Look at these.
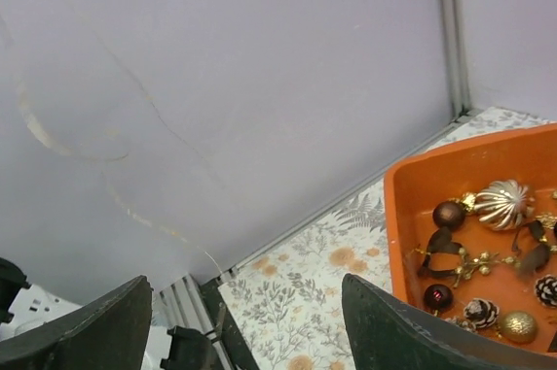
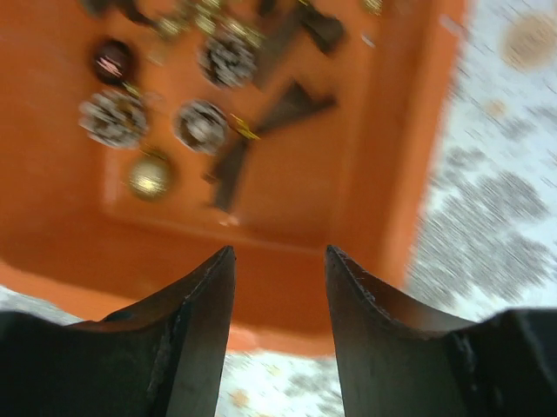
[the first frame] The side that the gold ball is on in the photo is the right.
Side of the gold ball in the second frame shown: left.
